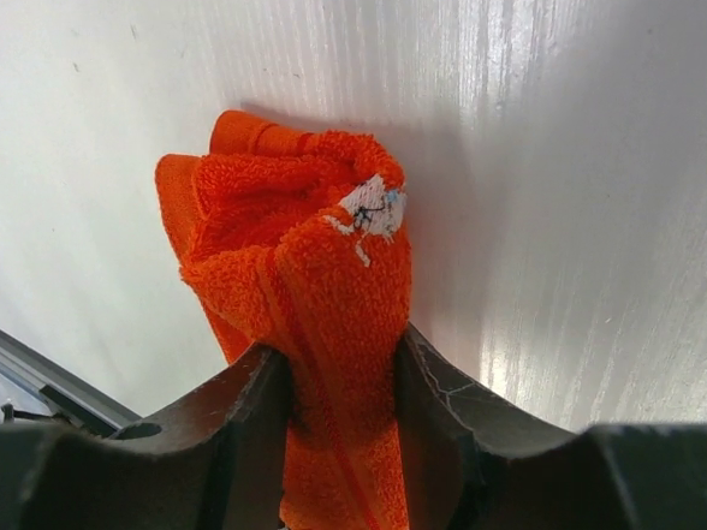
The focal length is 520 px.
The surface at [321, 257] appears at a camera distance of 4.5 inches.
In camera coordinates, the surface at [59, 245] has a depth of 11.5 inches.
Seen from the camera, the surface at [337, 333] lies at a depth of 4.8 inches.
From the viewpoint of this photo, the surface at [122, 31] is 6.5 inches away.
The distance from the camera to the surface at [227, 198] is 5.4 inches.
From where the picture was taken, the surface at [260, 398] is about 3.6 inches away.
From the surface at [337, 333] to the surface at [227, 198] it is 1.9 inches.
